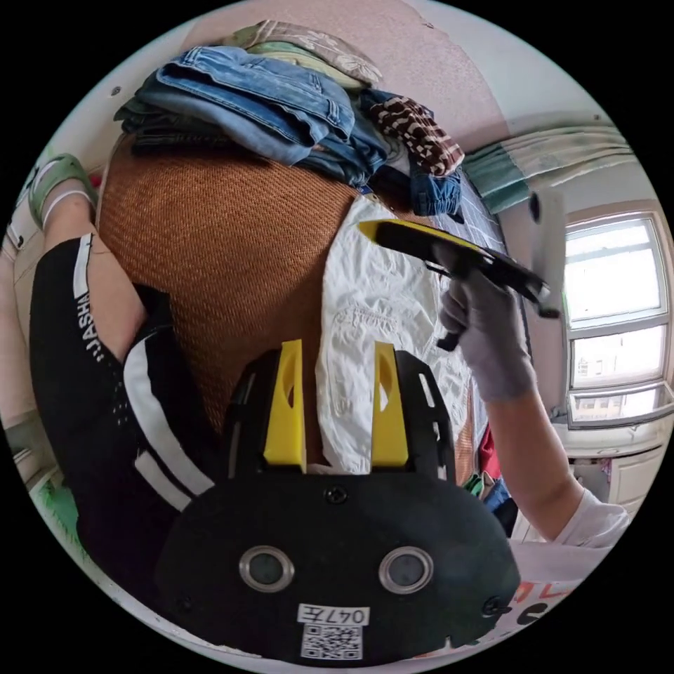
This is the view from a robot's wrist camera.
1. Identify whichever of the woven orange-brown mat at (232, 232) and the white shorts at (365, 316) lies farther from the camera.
The white shorts.
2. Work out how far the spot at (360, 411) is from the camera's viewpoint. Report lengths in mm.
458 millimetres.
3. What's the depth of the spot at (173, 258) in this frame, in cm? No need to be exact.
25 centimetres.
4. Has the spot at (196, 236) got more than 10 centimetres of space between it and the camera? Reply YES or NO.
YES.
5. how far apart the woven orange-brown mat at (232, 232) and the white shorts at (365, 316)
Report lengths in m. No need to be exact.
0.35 metres.
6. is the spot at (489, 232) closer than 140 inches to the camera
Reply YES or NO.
YES.
